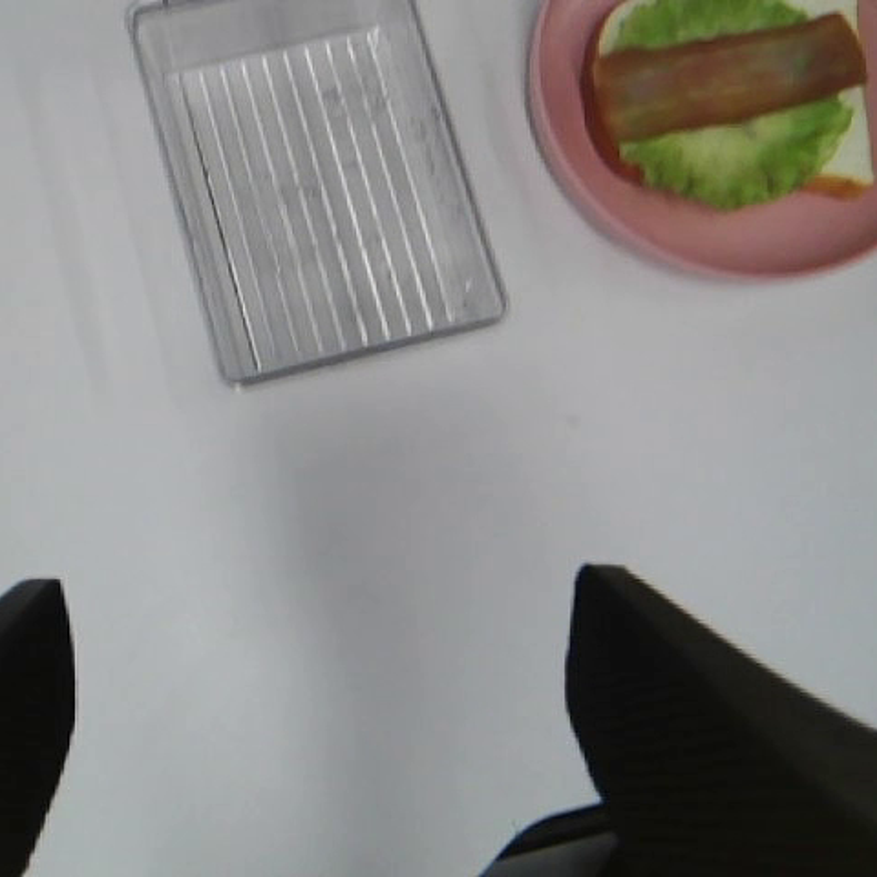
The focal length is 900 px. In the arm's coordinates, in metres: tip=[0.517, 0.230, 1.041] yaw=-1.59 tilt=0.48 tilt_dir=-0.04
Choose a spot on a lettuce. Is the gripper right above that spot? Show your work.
Lettuce: at (722, 165)
Going straight down, the gripper lands at: (290, 541)
Gap right in the picture ≈ 0.202 m
Gap up in the picture ≈ 0.182 m
Picture right, in the arm's axes = (cos(yaw), sin(yaw)) = (cos(-1.59), sin(-1.59)) = (-0.019, -1.000)
Picture up, in the arm's axes = (-sin(yaw), cos(yaw)) = (1.000, -0.019)
Move = gap right × picture right + gap up × picture up = 0.202 × (-0.019, -1.000) + 0.182 × (1.000, -0.019) = (0.178, -0.205) m
New position = tip + move = (0.517, 0.230) + (0.178, -0.205) = (0.695, 0.025) m
Length of the move = √(0.178² + (-0.205)²) = 0.271 m
Lined up (within 0.02 m)? 0.271 ≥ 0.02, so no
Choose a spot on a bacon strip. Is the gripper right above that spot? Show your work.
Bacon strip: at (726, 81)
Going straight down, the gripper lands at: (290, 541)
Gap right in the picture ≈ 0.203 m
Gap up in the picture ≈ 0.222 m
Picture right, in the arm's axes = (cos(yaw), sin(yaw)) = (cos(-1.59), sin(-1.59)) = (-0.019, -1.000)
Picture up, in the arm's axes = (-sin(yaw), cos(yaw)) = (1.000, -0.019)
Move = gap right × picture right + gap up × picture up = 0.203 × (-0.019, -1.000) + 0.222 × (1.000, -0.019) = (0.218, -0.207) m
New position = tip + move = (0.517, 0.230) + (0.218, -0.207) = (0.735, 0.023) m
Length of the move = √(0.218² + (-0.207)²) = 0.301 m
Lined up (within 0.02 m)? 0.301 ≥ 0.02, so no
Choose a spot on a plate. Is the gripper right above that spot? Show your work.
Plate: at (806, 232)
Going straight down, the gripper lands at: (290, 541)
Gap right in the picture ≈ 0.249 m
Gap up in the picture ≈ 0.155 m
Picture right, in the arm's axes = (cos(yaw), sin(yaw)) = (cos(-1.59), sin(-1.59)) = (-0.019, -1.000)
Picture up, in the arm's axes = (-sin(yaw), cos(yaw)) = (1.000, -0.019)
Move = gap right × picture right + gap up × picture up = 0.249 × (-0.019, -1.000) + 0.155 × (1.000, -0.019) = (0.150, -0.252) m
New position = tip + move = (0.517, 0.230) + (0.150, -0.252) = (0.667, -0.022) m
Length of the move = √(0.150² + (-0.252)²) = 0.293 m
Lined up (within 0.02 m)? 0.293 ≥ 0.02, so no
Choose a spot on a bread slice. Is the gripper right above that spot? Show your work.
Bread slice: at (848, 174)
Going straight down, the gripper lands at: (290, 541)
Gap right in the picture ≈ 0.262 m
Gap up in the picture ≈ 0.179 m
Picture right, in the arm's axes = (cos(yaw), sin(yaw)) = (cos(-1.59), sin(-1.59)) = (-0.019, -1.000)
Picture up, in the arm's axes = (-sin(yaw), cos(yaw)) = (1.000, -0.019)
Move = gap right × picture right + gap up × picture up = 0.262 × (-0.019, -1.000) + 0.179 × (1.000, -0.019) = (0.174, -0.265) m
New position = tip + move = (0.517, 0.230) + (0.174, -0.265) = (0.691, -0.035) m
Length of the move = √(0.174² + (-0.265)²) = 0.317 m
Lined up (within 0.02 m)? 0.317 ≥ 0.02, so no
